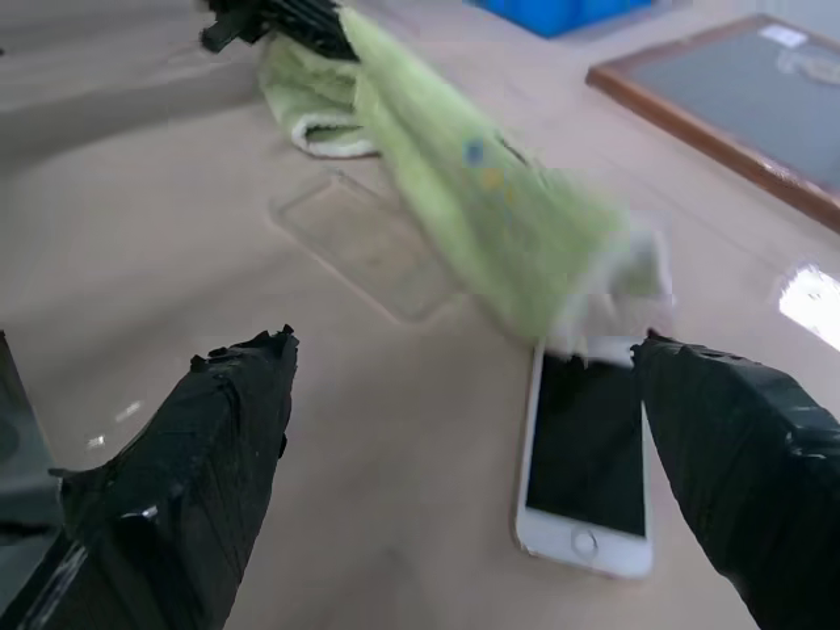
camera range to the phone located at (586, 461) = 22.1cm.
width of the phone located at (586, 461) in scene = 5.6cm.
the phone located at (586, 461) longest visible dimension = 9.4cm.
